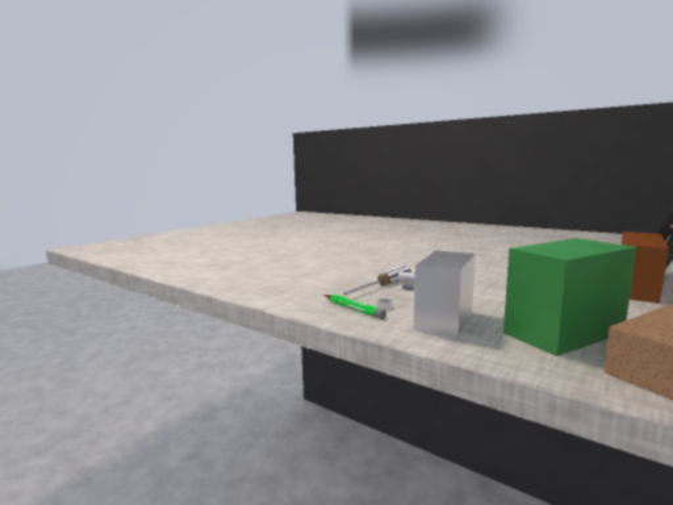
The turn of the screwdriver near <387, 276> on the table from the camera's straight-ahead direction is 42°.
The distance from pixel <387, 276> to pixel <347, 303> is 10.0 cm.
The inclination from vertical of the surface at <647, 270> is 0°.
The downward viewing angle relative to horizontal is 12°.
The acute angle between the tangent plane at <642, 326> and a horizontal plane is 0°.
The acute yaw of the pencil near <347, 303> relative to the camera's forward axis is 42°.
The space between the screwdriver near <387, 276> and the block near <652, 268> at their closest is 25.1 cm.
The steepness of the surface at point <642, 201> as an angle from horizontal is 90°.
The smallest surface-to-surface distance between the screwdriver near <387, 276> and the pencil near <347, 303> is 0.8 cm.
